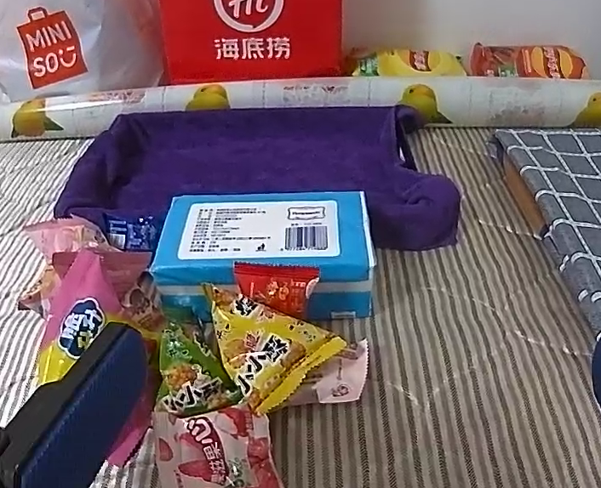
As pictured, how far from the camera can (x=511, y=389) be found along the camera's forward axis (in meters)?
0.33

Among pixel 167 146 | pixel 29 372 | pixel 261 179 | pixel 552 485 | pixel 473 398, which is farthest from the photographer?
pixel 167 146

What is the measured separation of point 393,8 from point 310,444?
60.1cm

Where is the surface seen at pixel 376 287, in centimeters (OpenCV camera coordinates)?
(6.0, 3.6, 41.7)

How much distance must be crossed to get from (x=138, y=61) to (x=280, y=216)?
378mm

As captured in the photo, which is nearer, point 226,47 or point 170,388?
point 170,388

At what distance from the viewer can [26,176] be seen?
0.57 m

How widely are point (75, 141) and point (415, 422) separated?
0.54 metres

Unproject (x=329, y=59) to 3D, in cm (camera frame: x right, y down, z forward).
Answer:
(3.4, -22.7, 61.9)

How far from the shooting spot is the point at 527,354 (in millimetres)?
347

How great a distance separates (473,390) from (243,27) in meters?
0.49

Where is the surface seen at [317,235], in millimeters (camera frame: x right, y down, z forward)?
(12, -6, 374)

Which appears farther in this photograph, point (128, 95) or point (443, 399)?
point (128, 95)

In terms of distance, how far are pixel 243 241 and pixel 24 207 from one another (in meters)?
0.31

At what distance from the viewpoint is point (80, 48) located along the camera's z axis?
586 mm

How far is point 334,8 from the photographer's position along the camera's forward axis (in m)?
0.58

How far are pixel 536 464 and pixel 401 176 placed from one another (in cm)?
28.1

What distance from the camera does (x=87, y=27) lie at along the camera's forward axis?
0.57m

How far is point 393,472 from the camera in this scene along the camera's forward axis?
0.29m

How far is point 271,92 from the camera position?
23.39 inches

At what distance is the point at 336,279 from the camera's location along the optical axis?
36.3cm

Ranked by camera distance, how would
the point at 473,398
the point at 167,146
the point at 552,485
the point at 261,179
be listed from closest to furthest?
the point at 552,485 < the point at 473,398 < the point at 261,179 < the point at 167,146

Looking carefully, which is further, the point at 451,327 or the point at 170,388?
the point at 451,327
